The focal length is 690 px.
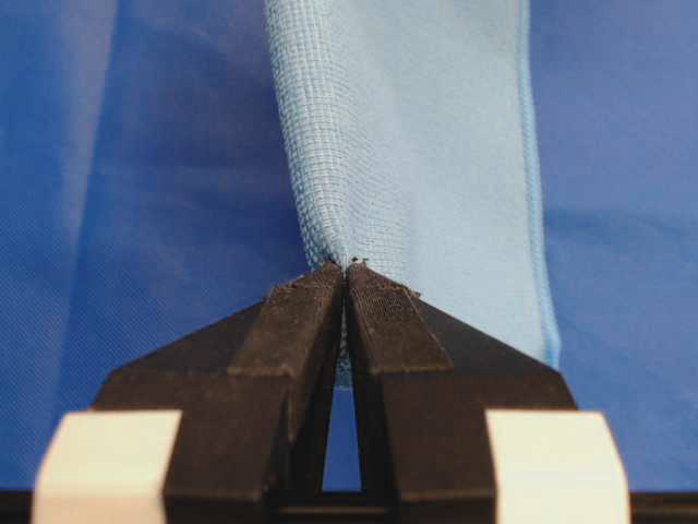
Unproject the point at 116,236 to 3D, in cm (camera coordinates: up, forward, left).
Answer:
(0.9, 28.7, 9.1)

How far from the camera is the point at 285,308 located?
124mm

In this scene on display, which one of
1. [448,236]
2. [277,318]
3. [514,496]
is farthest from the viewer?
[448,236]

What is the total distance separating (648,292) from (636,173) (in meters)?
0.047

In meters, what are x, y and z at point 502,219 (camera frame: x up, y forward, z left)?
(0.014, 0.264, -0.063)

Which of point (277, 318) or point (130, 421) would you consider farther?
point (277, 318)

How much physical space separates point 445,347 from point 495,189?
0.172 m

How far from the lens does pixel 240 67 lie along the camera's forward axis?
298mm

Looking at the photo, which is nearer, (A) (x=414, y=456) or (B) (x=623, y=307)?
(A) (x=414, y=456)

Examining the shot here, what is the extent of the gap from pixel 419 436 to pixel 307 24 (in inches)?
4.72

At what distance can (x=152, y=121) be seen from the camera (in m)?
0.296

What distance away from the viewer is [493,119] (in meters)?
0.271

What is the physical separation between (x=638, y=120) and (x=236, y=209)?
0.165m

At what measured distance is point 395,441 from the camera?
3.10 inches

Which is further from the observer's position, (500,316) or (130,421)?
(500,316)

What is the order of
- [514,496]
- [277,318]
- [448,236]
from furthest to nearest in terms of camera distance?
[448,236], [277,318], [514,496]

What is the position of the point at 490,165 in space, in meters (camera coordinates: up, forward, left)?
(0.035, 0.266, -0.059)

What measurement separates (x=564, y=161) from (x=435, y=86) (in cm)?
6.0

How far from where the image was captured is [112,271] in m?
0.284

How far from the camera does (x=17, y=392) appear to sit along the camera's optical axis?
0.907ft

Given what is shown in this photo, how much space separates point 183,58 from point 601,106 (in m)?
0.176

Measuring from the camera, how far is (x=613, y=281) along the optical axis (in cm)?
26.4

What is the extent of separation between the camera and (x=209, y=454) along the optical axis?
0.247 feet
